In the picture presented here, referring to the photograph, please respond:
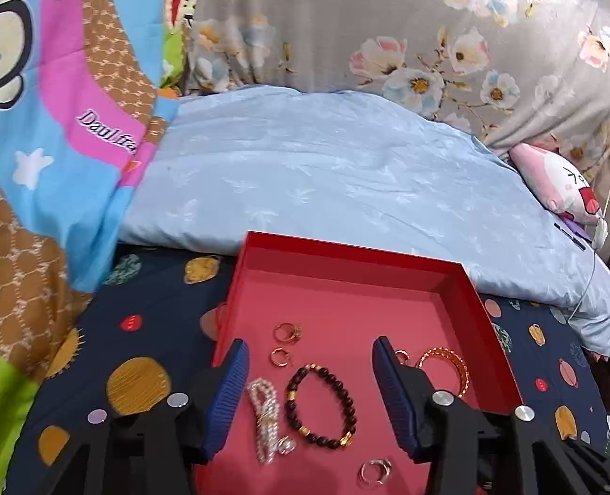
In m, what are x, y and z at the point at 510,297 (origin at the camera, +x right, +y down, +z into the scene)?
(0.299, 0.067, 0.340)

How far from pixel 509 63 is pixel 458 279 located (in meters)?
0.992

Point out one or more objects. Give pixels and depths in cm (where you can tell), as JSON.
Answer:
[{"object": "dark bead bracelet", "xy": [320, 407]}, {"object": "pale blue pillow", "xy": [309, 173], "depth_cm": 43.2}, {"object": "red tray", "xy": [347, 255], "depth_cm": 29.2}, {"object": "gold ring", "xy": [288, 331]}, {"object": "pink plush toy", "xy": [558, 182]}, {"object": "cartoon-monkey quilt", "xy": [26, 126]}]

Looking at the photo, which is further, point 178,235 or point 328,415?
point 178,235

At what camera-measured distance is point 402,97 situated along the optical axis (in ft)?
2.991

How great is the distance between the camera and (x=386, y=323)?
0.277m

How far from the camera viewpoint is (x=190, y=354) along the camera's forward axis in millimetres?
215

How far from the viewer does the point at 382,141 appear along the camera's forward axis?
26.76 inches

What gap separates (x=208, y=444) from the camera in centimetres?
6.1

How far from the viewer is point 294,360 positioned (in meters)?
0.228

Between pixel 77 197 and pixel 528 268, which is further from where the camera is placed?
pixel 528 268

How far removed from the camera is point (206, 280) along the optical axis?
0.282 metres

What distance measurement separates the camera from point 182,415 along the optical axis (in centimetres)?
6.5

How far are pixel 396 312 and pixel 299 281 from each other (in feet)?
0.353

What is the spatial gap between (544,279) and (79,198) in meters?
0.654

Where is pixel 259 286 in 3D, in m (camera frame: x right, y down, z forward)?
(-0.046, 0.039, 0.286)

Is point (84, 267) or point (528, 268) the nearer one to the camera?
point (84, 267)

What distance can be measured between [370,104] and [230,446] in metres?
0.999
